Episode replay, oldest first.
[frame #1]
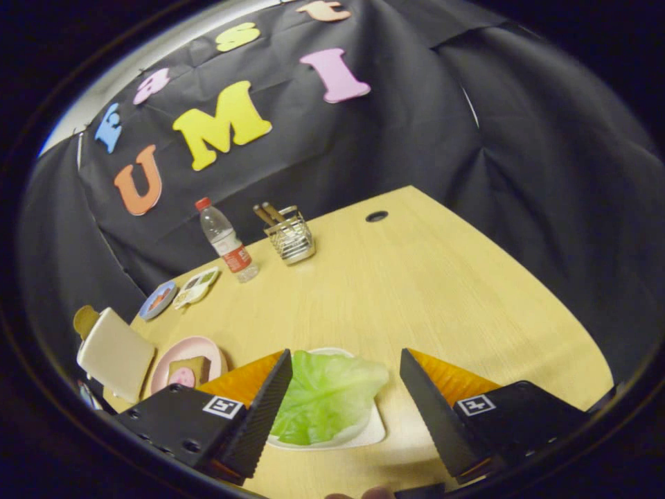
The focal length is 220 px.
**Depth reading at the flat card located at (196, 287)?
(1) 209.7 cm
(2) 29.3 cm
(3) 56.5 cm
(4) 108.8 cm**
3

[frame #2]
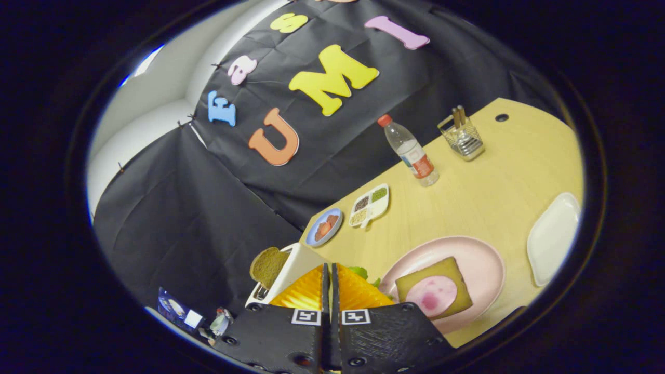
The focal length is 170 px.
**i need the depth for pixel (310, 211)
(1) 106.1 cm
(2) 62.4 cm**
1

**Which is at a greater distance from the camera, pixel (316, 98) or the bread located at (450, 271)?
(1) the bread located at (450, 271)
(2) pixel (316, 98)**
2

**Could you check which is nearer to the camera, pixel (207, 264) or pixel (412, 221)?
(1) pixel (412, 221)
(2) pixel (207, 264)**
1

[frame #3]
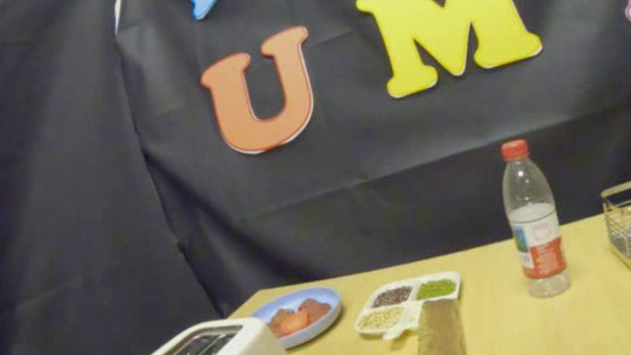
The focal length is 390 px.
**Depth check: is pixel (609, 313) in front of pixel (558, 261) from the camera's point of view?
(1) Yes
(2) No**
1

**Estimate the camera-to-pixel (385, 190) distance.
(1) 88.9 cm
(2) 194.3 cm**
1

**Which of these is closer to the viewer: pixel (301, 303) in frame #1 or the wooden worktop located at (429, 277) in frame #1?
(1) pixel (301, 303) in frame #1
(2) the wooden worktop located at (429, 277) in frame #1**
2

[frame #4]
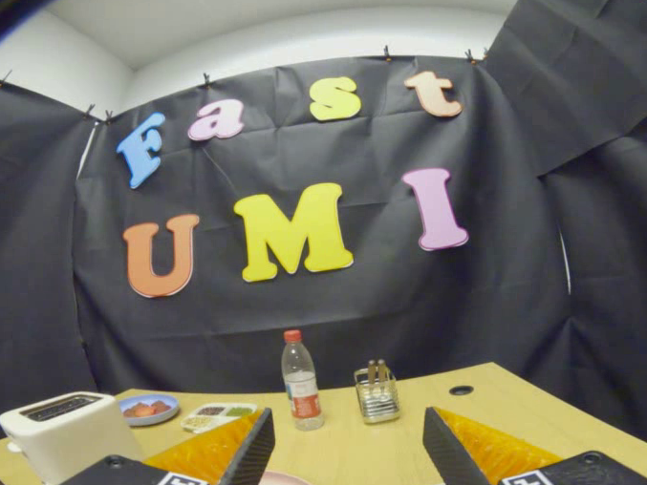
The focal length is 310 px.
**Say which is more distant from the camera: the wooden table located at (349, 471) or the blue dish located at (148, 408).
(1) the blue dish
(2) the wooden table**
1

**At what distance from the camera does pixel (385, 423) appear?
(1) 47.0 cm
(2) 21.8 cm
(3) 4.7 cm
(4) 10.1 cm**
1

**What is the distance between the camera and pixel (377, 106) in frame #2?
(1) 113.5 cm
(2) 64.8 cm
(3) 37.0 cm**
2

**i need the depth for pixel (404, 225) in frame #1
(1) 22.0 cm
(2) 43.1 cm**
2

